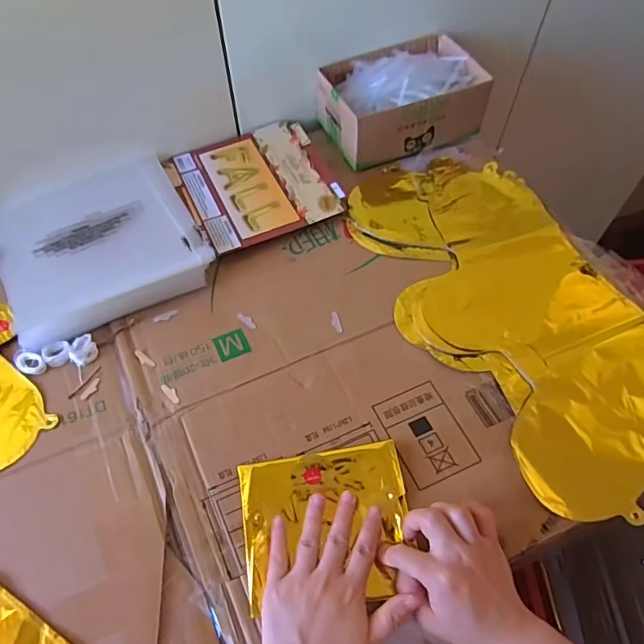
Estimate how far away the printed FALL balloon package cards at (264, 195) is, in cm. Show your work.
Opposite edges: (185, 207), (324, 161)
Physical span ~ 18.3 cm
Apparent span = sqrt((324 - 185)**2 + (207 - 161)**2) = 146 px
Focal length ~ 480 px
Distance from the camera = focal length * physical span / apparent span = 480 * 18.3 / 146 = 60.2 cm
